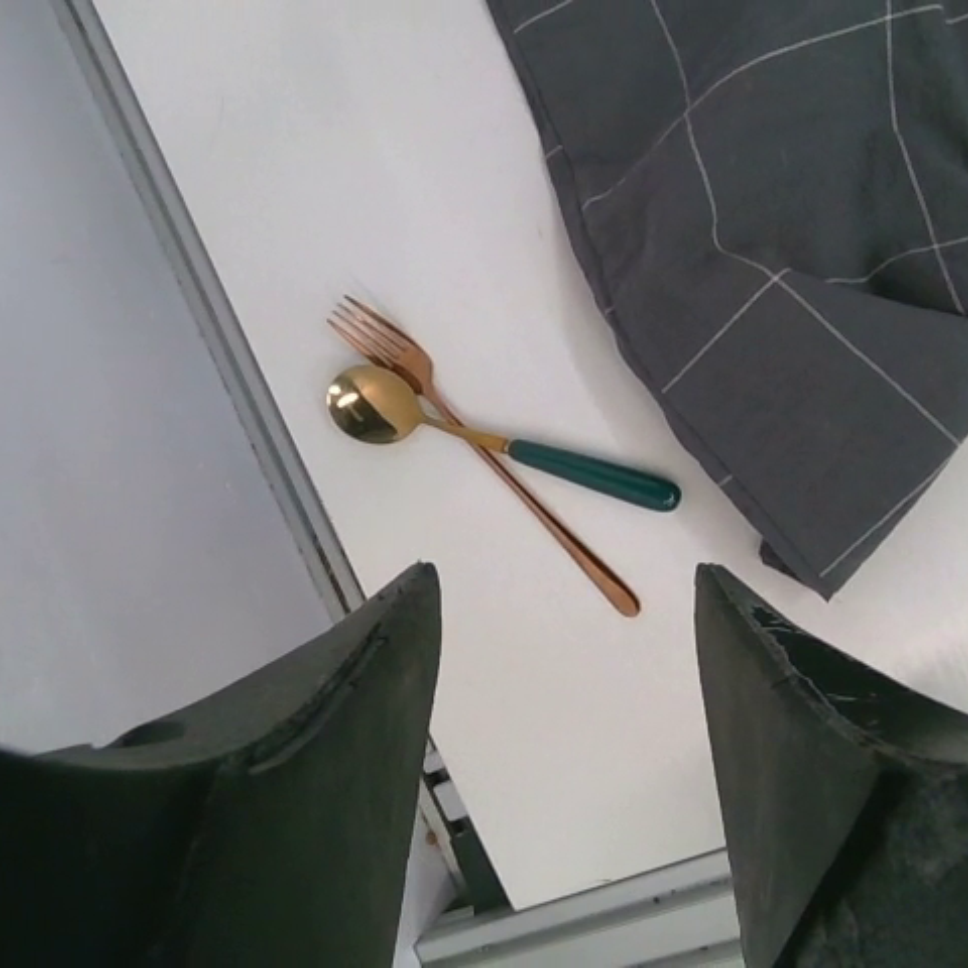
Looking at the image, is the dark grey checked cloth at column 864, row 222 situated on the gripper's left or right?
Right, I think.
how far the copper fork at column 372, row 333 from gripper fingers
Something like 29.6 centimetres.
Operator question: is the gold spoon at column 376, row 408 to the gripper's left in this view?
yes
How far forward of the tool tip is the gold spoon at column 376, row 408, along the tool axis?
19.6 centimetres more.
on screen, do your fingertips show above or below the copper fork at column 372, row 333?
In the photo, the fingertips are below the copper fork at column 372, row 333.
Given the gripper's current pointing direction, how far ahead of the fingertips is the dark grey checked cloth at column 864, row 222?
20.3 centimetres in the pointing direction.
